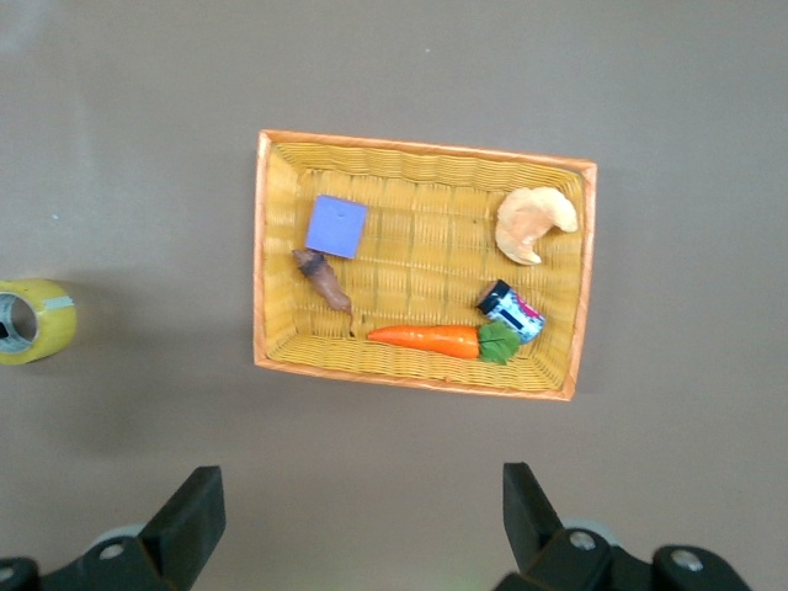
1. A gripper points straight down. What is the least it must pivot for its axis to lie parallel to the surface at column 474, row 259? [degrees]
around 88 degrees
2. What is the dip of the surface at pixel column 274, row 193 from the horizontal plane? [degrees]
around 70 degrees
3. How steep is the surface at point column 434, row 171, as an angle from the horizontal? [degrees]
around 67 degrees
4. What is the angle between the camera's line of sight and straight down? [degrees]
around 7 degrees
